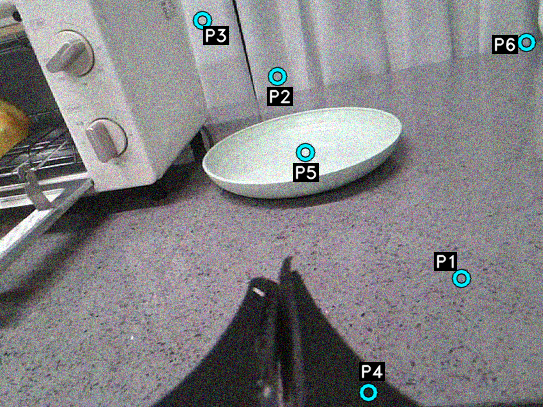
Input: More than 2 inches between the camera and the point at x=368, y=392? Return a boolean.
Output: true
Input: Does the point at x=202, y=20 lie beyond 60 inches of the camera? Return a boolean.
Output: false
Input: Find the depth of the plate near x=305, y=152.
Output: 17.6 inches
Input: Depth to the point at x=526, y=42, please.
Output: 26.8 inches
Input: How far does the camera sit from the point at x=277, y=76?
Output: 28.9 inches
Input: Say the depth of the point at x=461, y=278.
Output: 9.2 inches
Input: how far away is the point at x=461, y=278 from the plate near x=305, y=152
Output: 9.6 inches
